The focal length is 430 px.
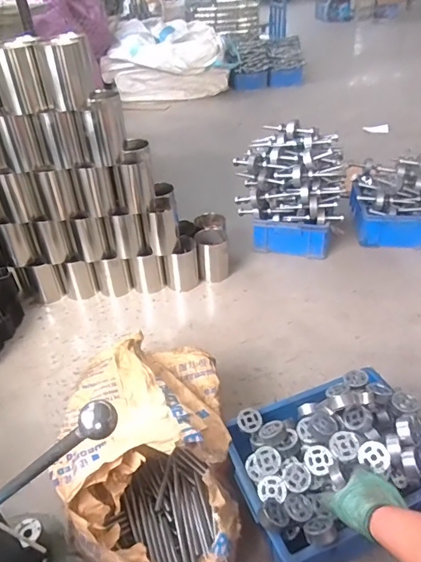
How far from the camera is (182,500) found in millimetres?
907

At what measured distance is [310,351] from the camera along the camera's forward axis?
4.101ft

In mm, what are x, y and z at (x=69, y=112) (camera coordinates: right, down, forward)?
(-391, -465, 1199)

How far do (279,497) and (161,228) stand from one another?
885mm

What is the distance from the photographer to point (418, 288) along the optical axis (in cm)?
151.2

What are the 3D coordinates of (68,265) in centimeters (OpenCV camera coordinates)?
(-48.0, -5.2, 146.0)

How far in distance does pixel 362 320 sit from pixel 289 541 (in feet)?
2.52

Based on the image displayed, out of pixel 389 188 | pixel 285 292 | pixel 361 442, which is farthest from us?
pixel 389 188

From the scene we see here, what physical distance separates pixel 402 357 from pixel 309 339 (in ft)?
0.89

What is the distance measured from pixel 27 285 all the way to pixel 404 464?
1238 millimetres

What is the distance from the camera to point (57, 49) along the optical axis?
1111mm

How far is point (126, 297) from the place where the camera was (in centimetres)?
153.0

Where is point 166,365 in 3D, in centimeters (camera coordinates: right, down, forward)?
(-10.7, 20.4, 105.3)

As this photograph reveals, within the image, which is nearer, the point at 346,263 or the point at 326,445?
the point at 326,445

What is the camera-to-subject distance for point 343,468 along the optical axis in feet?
2.55

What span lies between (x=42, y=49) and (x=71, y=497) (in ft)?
3.46

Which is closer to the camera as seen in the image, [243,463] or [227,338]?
[243,463]

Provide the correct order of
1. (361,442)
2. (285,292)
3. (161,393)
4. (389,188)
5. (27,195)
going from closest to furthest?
(361,442) → (161,393) → (27,195) → (285,292) → (389,188)

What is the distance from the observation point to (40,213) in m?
1.34

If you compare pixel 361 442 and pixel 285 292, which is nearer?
pixel 361 442

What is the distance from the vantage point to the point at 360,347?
1260 mm

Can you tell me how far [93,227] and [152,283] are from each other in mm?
288

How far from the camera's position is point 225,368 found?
1223 millimetres
